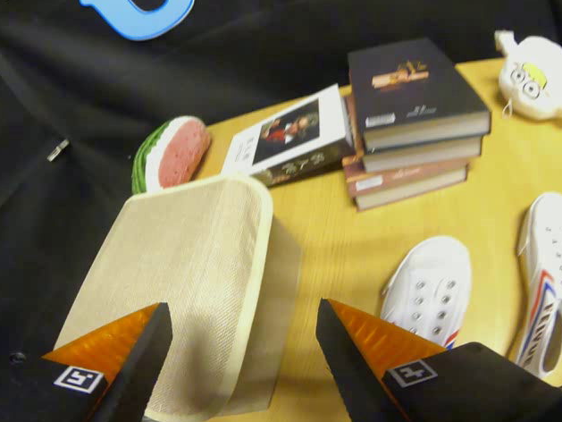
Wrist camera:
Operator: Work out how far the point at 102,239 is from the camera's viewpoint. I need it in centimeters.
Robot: 99.0 centimeters
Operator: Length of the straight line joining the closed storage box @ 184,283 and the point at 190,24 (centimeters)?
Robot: 74.1 centimeters
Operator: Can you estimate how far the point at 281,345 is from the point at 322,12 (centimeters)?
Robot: 77.6 centimeters
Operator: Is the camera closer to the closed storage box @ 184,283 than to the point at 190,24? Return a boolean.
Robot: true
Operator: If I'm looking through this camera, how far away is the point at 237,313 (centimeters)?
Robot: 21.0 centimeters
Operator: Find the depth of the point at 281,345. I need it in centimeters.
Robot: 32.6 centimeters
